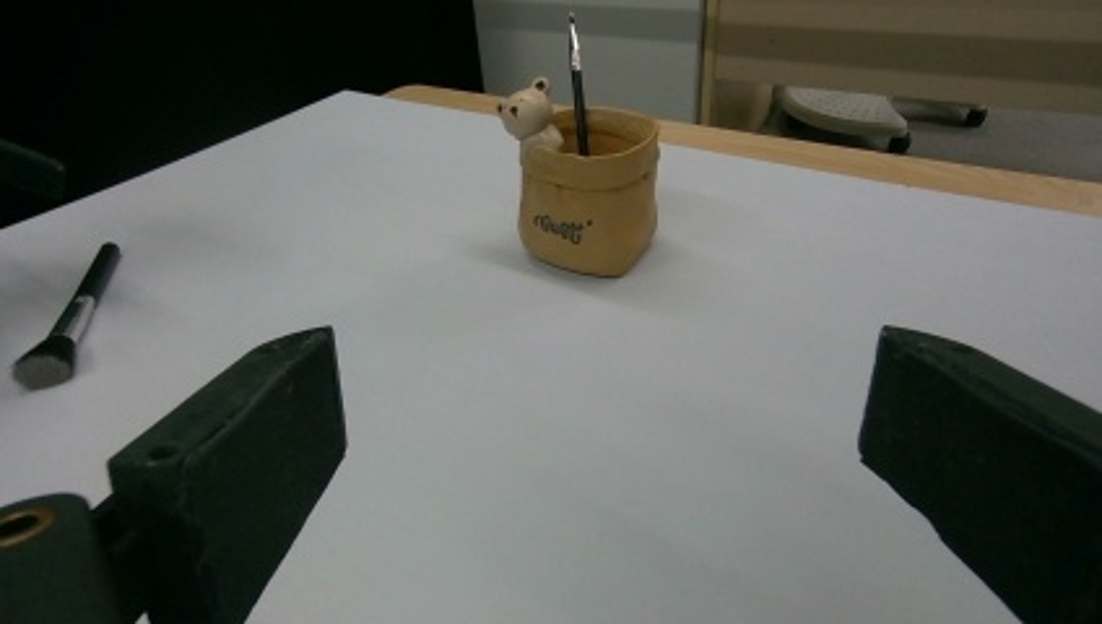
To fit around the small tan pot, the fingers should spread 7 centimeters.
